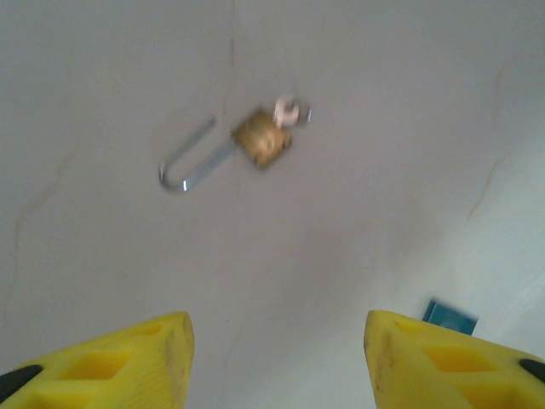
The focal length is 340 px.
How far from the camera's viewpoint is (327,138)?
208 millimetres

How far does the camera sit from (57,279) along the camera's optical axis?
0.718 ft

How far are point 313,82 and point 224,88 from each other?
58 millimetres

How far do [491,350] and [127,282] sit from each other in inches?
7.95

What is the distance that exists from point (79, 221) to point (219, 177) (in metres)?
0.10

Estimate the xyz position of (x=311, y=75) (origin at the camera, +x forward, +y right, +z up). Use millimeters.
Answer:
(213, 24, 82)

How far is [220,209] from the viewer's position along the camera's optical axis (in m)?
0.21

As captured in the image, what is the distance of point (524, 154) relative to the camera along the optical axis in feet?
0.64

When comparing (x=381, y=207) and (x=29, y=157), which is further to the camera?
(x=29, y=157)

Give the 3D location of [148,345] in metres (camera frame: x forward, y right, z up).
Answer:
(0.072, -0.027, -0.030)

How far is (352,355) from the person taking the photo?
0.639ft

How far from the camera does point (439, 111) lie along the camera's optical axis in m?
0.20

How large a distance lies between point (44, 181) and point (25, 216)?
1.07 inches

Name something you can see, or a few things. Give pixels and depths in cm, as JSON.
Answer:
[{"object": "small brass padlock", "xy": [261, 140], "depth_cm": 19.9}, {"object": "small silver key", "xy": [289, 112], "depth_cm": 21.1}]

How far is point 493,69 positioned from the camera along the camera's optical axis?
0.20m

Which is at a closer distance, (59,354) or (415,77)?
(59,354)

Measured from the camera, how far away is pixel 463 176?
0.647 ft
